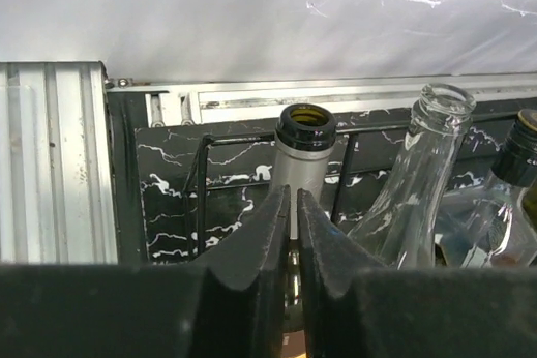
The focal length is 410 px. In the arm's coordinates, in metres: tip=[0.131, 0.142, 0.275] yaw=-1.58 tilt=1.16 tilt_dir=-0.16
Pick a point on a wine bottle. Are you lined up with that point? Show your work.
Wine bottle: pixel (483, 229)
Where the gripper would land, going straight down: (203, 233)
Offset right in the picture ≈ 0.173 m
Offset up in the picture ≈ -0.001 m
Picture right, in the arm's axes = (cos(yaw), sin(yaw)) = (cos(-1.58), sin(-1.58)) = (-0.009, -1.000)
Picture up, in the arm's axes = (-sin(yaw), cos(yaw)) = (1.000, -0.009)
Move = offset right × picture right + offset up × picture up = 0.173 × (-0.009, -1.000) + (-0.001) × (1.000, -0.009) = (-0.003, -0.173) m
Target = tip + move = (0.131, 0.142) + (-0.003, -0.173) = (0.128, -0.031) m
Distance to move = √((-0.003)² + (-0.173)²) = 0.173 m
Lined up (within 0.02 m)? 0.173 ≥ 0.02, so no
